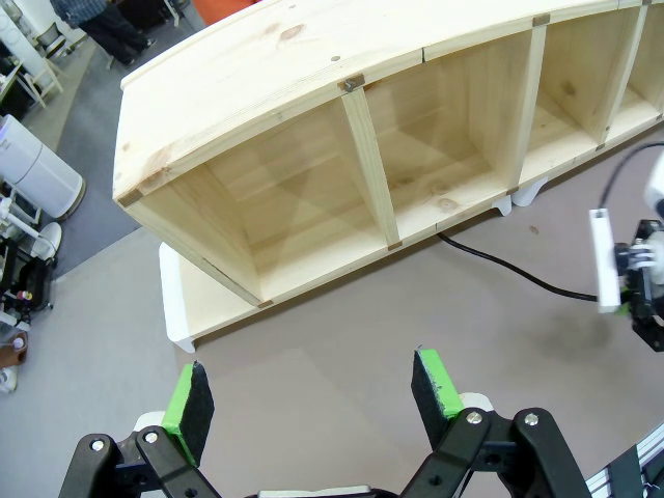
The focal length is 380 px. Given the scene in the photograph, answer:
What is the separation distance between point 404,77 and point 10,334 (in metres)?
2.855

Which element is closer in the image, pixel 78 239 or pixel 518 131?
pixel 518 131

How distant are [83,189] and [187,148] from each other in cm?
274.1

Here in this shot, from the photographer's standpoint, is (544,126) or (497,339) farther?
(544,126)

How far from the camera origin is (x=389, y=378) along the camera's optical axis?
0.477 m

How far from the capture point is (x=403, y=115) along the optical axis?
538mm

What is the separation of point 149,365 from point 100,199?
52.29 inches

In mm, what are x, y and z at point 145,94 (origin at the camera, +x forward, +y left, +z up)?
(325, 179, 162)

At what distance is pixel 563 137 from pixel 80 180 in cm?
291.4

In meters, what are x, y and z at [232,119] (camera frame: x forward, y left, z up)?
(0.264, 0.068, 0.103)

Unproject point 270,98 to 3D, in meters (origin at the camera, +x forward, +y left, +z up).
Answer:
(0.263, 0.040, 0.119)

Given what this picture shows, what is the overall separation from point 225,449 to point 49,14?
5.853 meters

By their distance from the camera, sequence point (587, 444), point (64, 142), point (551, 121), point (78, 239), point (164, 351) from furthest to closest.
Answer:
point (64, 142), point (78, 239), point (164, 351), point (551, 121), point (587, 444)

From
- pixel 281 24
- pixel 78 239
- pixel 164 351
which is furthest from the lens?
pixel 78 239

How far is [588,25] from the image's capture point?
34.1 cm

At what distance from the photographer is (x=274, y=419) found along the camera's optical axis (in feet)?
1.622

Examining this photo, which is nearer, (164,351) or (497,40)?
(497,40)

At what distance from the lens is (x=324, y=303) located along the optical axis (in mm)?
547

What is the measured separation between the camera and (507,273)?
1.604ft

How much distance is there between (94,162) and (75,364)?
1.576 m

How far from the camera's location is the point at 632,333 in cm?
39.5

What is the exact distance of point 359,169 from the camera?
38.0 cm

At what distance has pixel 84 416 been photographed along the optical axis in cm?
161.5
